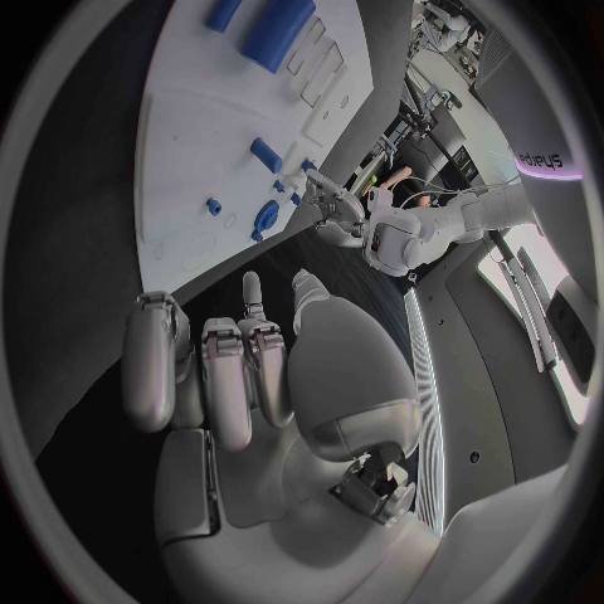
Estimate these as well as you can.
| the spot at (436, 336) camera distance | 162cm |
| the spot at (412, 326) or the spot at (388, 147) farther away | The spot at (412, 326) |
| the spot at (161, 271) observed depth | 17cm |
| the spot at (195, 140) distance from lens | 10cm |
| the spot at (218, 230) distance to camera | 23cm |
